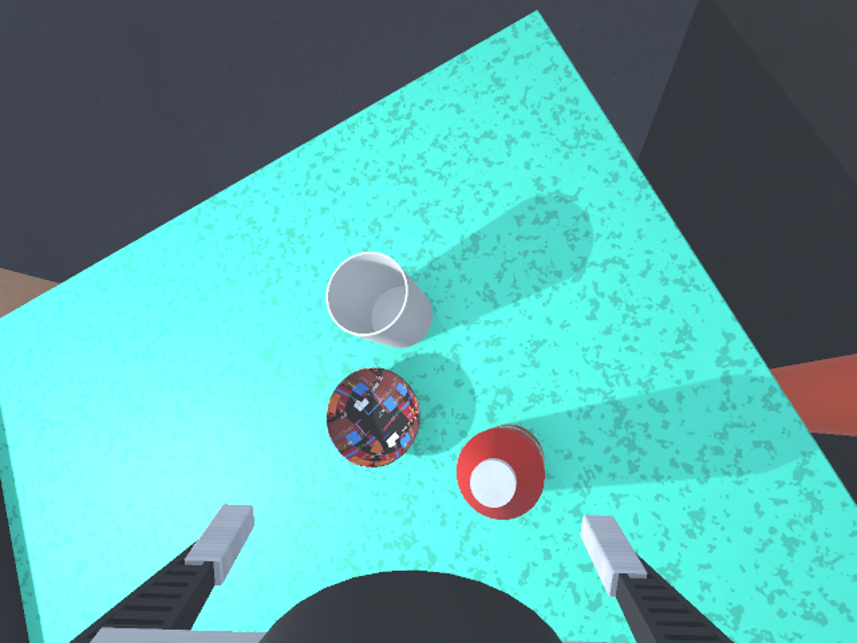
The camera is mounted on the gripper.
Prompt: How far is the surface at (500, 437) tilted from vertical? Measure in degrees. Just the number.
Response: 31

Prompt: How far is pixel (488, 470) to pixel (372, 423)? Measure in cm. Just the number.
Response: 22.2

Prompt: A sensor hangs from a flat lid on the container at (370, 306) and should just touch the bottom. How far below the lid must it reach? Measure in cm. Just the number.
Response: 10.7

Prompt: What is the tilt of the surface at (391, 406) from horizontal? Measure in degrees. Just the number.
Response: 0

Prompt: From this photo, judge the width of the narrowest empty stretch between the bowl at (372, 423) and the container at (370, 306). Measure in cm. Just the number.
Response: 2.4

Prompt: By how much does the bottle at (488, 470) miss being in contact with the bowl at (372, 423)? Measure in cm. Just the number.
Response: 5.7

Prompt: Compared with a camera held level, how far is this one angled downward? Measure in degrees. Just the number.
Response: 73

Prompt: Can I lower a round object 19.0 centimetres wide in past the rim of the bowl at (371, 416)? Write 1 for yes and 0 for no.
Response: 0

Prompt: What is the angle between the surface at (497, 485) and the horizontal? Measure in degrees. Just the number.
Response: 0

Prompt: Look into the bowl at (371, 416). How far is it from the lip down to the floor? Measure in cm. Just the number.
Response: 3.5

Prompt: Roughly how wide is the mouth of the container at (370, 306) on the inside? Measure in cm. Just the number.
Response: 7.4

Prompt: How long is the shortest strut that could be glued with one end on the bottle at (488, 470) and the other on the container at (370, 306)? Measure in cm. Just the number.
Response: 11.7

